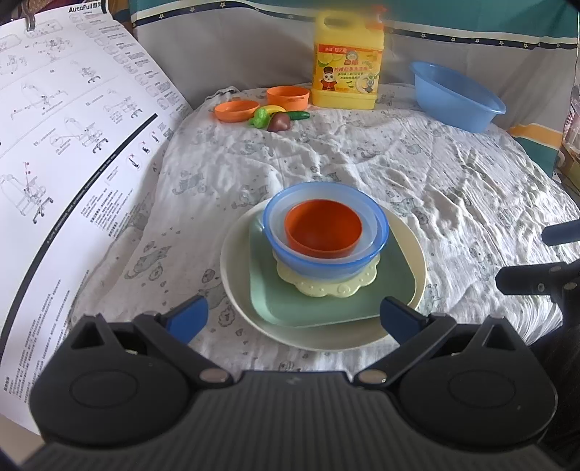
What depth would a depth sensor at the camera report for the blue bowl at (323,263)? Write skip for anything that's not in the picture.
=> approx. 0.20 m
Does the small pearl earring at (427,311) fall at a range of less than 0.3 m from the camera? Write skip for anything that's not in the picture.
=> skip
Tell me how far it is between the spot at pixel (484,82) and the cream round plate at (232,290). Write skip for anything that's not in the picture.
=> approx. 0.90 m
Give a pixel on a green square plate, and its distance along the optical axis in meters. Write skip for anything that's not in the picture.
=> (319,308), 0.21 m
